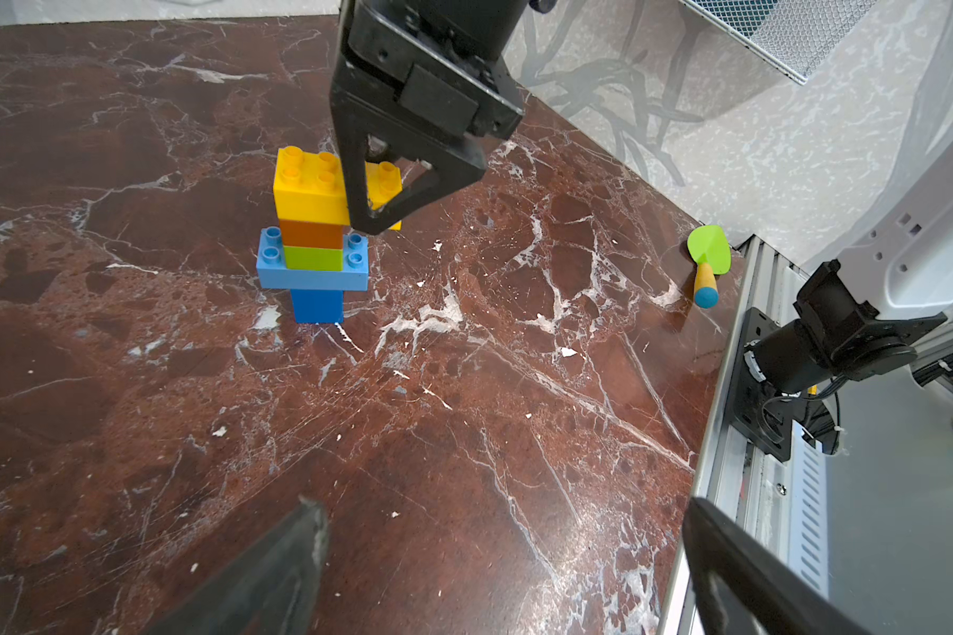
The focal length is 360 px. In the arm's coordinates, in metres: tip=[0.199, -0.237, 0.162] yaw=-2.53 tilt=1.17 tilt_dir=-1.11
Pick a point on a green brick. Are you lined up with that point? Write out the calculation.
Green brick: pixel (313, 259)
Going straight down, the gripper lands at: (417, 571)
Error right in the picture: about -0.096 m
Error up in the picture: about 0.140 m
Picture right, in the arm's axes = (cos(yaw), sin(yaw)) = (cos(-2.53), sin(-2.53)) = (-0.819, -0.574)
Picture up, in the arm's axes = (-sin(yaw), cos(yaw)) = (0.574, -0.819)
Move = error right * picture right + error up * picture up = -0.096 * (-0.819, -0.574) + 0.140 * (0.574, -0.819) = (0.159, -0.060) m
Goal = tip + move = (0.199, -0.237) + (0.159, -0.060) = (0.358, -0.297) m
Distance to move = sqrt(0.159^2 + (-0.060)^2) = 0.170 m
Lined up (within 0.02 m)? 0.170 >= 0.02, so no
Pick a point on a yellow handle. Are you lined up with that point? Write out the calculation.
Yellow handle: pixel (704, 289)
Going straight down, the gripper lands at: (417, 571)
Error right in the picture: about 0.288 m
Error up in the picture: about 0.263 m
Picture right, in the arm's axes = (cos(yaw), sin(yaw)) = (cos(-2.53), sin(-2.53)) = (-0.819, -0.574)
Picture up, in the arm's axes = (-sin(yaw), cos(yaw)) = (0.574, -0.819)
Move = error right * picture right + error up * picture up = 0.288 * (-0.819, -0.574) + 0.263 * (0.574, -0.819) = (-0.085, -0.381) m
Goal = tip + move = (0.199, -0.237) + (-0.085, -0.381) = (0.114, -0.618) m
Distance to move = sqrt((-0.085)^2 + (-0.381)^2) = 0.390 m
Lined up (within 0.02 m)? 0.390 >= 0.02, so no
